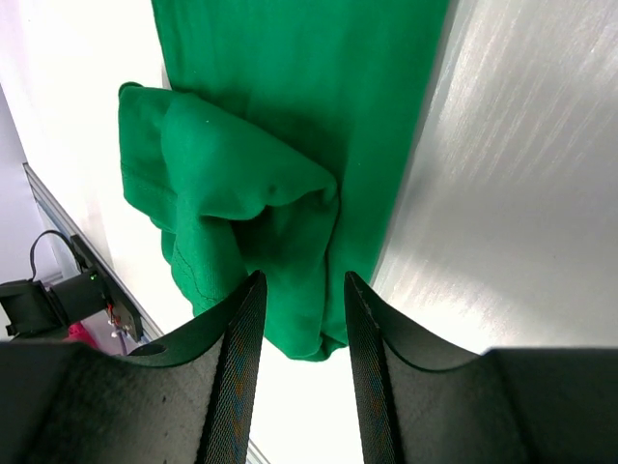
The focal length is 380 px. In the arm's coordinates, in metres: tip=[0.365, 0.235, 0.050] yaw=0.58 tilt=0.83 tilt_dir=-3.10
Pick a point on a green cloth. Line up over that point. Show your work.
Green cloth: at (265, 164)
Spot straight below the gripper: (343, 253)
Offset right in the picture ≈ -0.016 m
Offset up in the picture ≈ 0.043 m
Picture right, in the arm's axes = (cos(yaw), sin(yaw)) = (cos(0.58), sin(0.58)) = (0.836, 0.548)
Picture up, in the arm's axes = (-sin(yaw), cos(yaw)) = (-0.548, 0.836)
Move = offset right * picture right + offset up * picture up = -0.016 * (0.836, 0.548) + 0.043 * (-0.548, 0.836) = (-0.037, 0.027) m
Goal = tip + move = (0.365, 0.235) + (-0.037, 0.027) = (0.328, 0.262) m
Length of the move = sqrt((-0.037)^2 + 0.027^2) = 0.046 m
Lined up before the move (within 0.02 m)? 0.046 >= 0.02, so no
